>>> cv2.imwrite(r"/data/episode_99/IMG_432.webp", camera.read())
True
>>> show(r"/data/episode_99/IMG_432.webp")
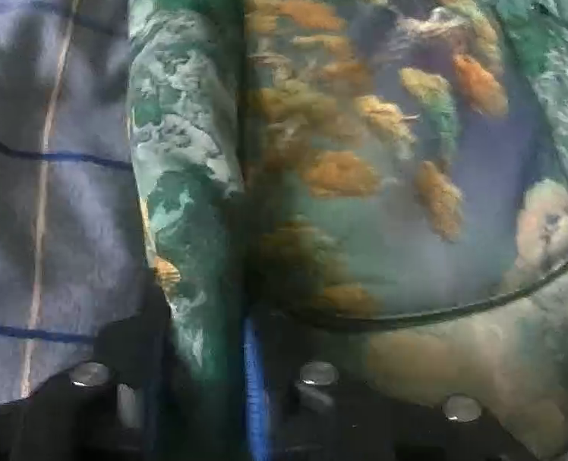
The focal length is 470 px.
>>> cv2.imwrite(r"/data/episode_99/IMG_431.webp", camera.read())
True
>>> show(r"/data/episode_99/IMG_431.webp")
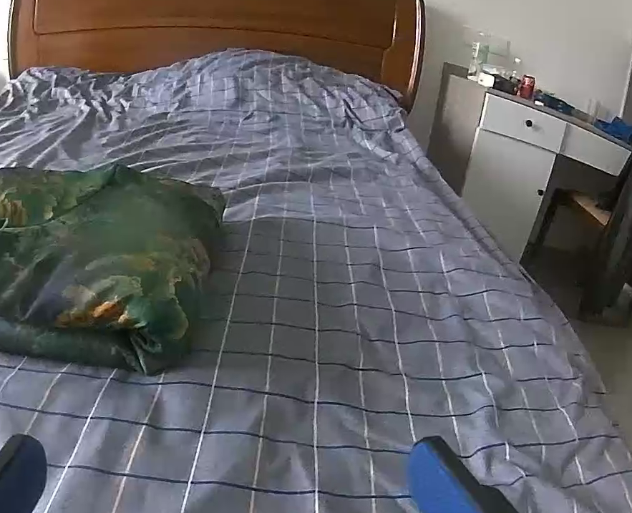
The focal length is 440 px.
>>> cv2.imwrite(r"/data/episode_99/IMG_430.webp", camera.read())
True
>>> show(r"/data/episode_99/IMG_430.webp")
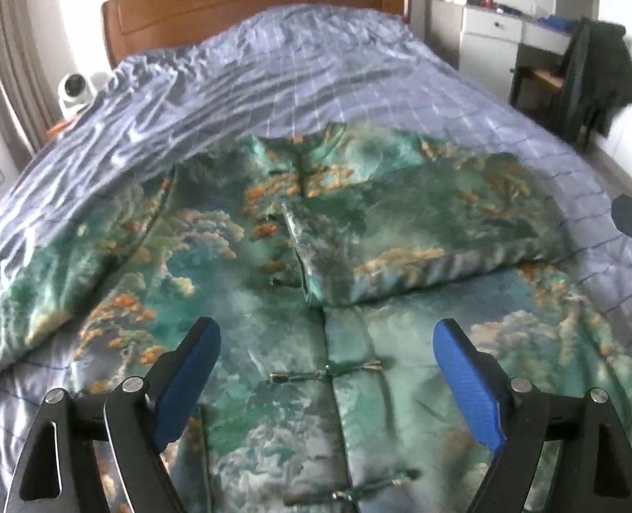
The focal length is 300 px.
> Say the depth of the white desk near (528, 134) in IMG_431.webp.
161.5 cm
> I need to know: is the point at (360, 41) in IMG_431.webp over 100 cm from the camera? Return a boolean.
True
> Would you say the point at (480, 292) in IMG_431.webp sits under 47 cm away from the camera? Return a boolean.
False
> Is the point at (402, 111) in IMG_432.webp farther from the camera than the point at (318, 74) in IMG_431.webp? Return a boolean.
False
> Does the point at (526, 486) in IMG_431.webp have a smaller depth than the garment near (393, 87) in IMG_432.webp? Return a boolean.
False
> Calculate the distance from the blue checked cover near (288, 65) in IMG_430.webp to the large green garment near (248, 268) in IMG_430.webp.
93.2 cm
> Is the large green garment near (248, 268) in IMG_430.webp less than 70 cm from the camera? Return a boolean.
True
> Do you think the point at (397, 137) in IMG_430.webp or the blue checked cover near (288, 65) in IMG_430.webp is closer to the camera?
The point at (397, 137) in IMG_430.webp
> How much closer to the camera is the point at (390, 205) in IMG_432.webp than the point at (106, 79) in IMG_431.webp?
131.7 cm
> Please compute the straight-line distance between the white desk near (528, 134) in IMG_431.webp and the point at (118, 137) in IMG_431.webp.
150.8 cm
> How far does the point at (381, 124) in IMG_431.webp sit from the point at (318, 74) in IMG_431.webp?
34.9 cm
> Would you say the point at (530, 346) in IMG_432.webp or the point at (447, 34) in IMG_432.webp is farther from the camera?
The point at (447, 34) in IMG_432.webp
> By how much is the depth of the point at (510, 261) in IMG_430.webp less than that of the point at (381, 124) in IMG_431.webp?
110.2 cm
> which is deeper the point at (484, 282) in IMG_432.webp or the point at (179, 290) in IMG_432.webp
The point at (484, 282) in IMG_432.webp
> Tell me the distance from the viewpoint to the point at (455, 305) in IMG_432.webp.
15.5 cm
